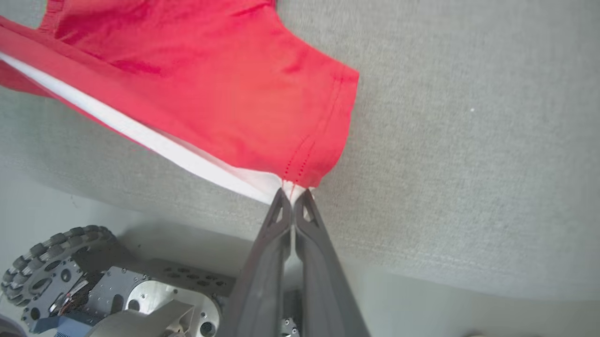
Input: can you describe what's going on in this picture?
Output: a gripper with two dark pointed fingers is at the edge of a red piece of clothing with a white strip along it. the cloth is lying on a plain grey surface, and some metal machinery with a chunky black tread-like part shows in the bottom left.
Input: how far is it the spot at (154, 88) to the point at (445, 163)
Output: 25.7cm
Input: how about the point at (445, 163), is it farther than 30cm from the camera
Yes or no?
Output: No
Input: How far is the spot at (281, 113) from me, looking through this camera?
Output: 19.4cm
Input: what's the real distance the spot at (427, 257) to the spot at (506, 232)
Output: 6.8cm
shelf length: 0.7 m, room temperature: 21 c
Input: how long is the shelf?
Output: 0.7 m
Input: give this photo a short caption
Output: robot gripper at the edge of a garment
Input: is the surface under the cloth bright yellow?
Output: no, it's grey
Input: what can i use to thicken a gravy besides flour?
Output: cornstarch mixed with cold water
